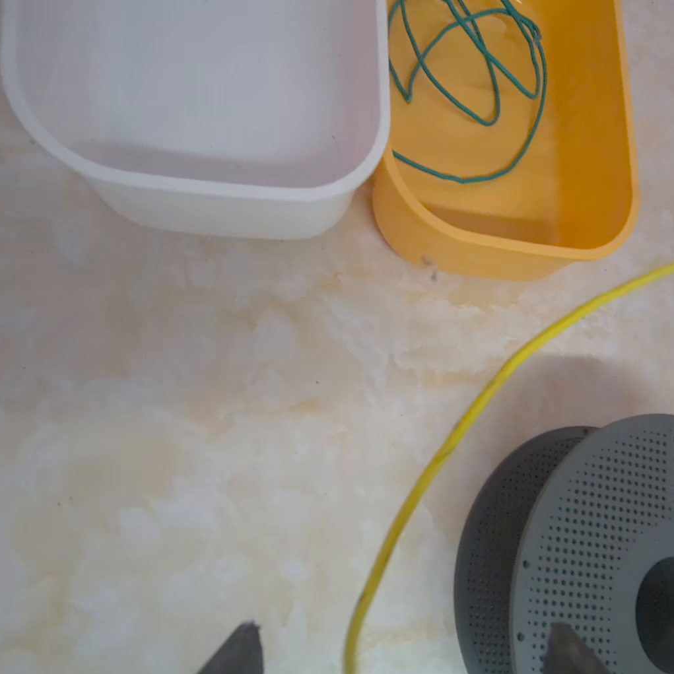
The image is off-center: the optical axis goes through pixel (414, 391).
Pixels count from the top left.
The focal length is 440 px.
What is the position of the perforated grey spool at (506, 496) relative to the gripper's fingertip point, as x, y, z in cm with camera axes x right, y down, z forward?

6.7, 0.7, 18.1

